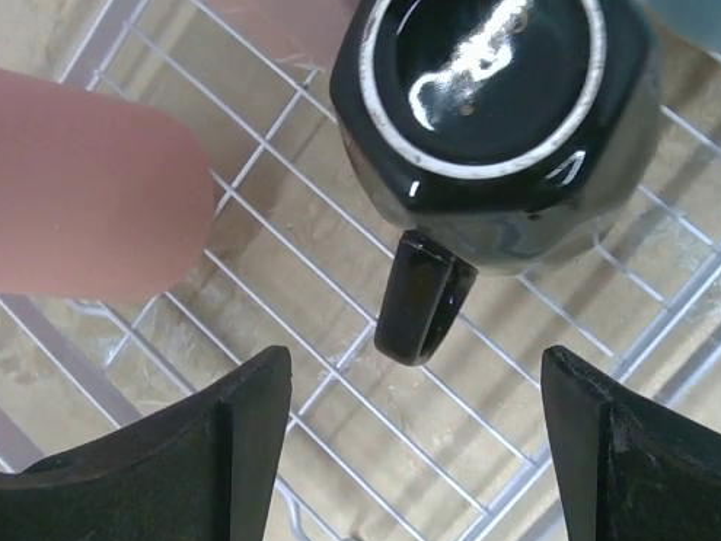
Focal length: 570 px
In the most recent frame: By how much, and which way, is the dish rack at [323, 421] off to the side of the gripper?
0.047 metres to the left

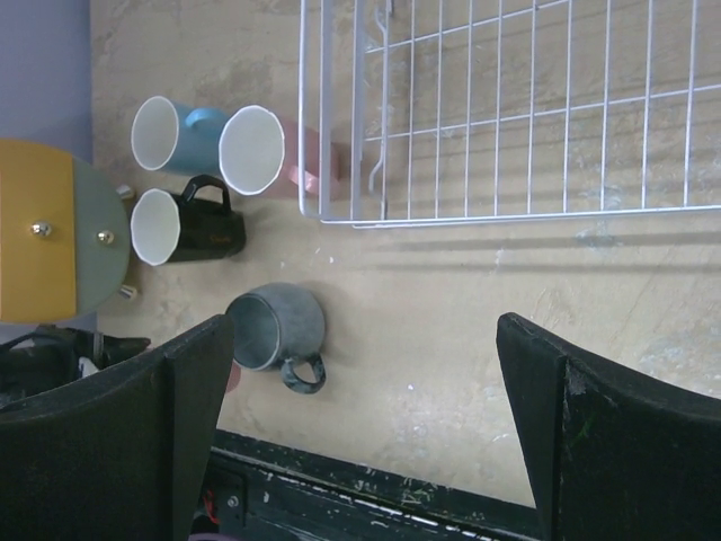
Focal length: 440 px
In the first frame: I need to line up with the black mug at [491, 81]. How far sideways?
0.015 metres to the right

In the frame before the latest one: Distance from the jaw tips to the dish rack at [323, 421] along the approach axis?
approximately 0.050 metres

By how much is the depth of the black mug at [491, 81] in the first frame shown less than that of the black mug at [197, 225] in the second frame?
0.375 metres

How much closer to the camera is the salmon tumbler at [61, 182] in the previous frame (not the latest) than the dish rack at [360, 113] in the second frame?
0.259 metres

